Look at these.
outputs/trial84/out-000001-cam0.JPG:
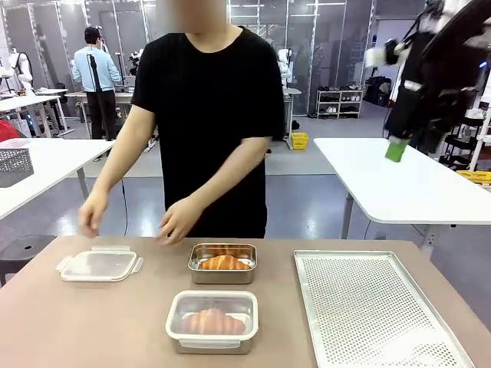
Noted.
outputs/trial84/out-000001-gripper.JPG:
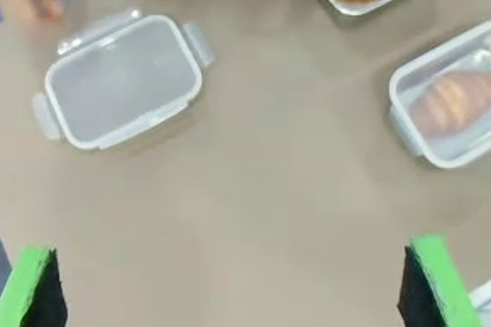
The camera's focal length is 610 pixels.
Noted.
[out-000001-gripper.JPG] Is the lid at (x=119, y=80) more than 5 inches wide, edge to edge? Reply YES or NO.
YES.
